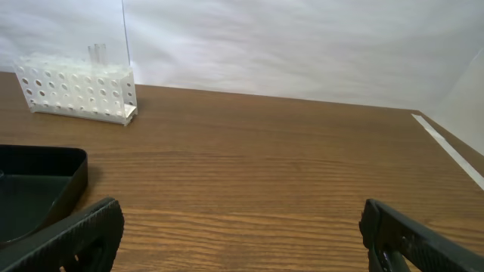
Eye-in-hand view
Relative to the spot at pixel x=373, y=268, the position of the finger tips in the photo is higher.
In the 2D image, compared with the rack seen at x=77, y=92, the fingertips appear lower.
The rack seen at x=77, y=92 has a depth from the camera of 16.3 inches.
